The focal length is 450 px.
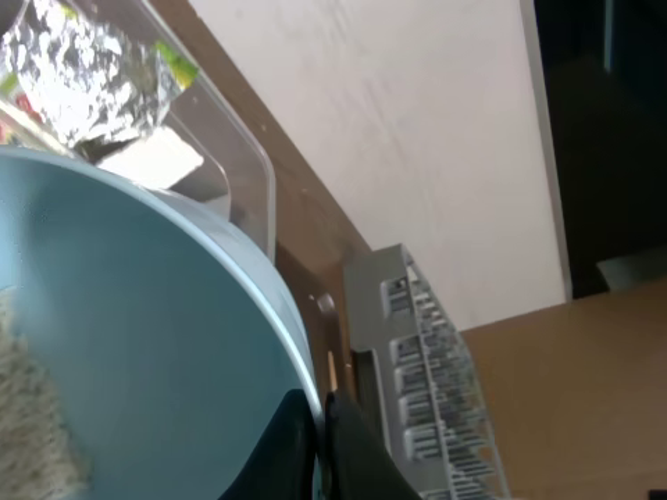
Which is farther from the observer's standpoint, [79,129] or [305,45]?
[305,45]

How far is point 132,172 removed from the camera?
26.6 cm

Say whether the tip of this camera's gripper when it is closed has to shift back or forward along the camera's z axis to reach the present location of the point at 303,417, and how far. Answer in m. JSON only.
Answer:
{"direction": "back", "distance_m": 0.017}

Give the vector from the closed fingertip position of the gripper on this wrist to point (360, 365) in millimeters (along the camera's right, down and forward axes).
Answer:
(40, 123, 518)

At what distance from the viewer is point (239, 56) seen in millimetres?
575

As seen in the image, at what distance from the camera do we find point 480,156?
0.76 meters

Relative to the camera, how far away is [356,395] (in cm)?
59.3

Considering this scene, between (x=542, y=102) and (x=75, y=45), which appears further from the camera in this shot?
(x=542, y=102)

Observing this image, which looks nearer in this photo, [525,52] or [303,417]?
[303,417]

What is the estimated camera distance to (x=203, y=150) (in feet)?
1.00

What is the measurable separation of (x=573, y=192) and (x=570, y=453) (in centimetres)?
58.5

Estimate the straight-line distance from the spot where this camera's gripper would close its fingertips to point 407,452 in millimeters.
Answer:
487

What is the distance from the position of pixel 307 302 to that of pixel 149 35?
35.6 cm

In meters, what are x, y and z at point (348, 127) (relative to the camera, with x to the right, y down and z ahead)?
(0.021, -0.186, 0.683)

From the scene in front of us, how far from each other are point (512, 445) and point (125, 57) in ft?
3.77

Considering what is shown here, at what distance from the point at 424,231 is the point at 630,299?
0.63 m

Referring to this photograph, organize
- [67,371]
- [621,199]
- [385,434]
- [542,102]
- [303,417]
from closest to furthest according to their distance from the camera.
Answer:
[303,417], [67,371], [385,434], [542,102], [621,199]

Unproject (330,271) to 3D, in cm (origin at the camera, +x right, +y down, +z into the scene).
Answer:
(-0.6, 3.1, 65.9)

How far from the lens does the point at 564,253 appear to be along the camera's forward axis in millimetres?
1032

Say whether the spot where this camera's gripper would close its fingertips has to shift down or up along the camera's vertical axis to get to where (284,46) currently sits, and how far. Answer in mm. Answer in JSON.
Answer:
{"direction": "up", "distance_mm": 293}

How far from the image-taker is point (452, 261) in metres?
1.00

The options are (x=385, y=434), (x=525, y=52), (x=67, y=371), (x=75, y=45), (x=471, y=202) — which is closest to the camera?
(x=67, y=371)

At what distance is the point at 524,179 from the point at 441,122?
22.9 centimetres

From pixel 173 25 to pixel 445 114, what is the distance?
0.40 metres

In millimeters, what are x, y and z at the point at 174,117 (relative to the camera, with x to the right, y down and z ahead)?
(-101, -84, 283)

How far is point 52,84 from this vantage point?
22.2cm

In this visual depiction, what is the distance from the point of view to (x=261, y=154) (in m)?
0.31
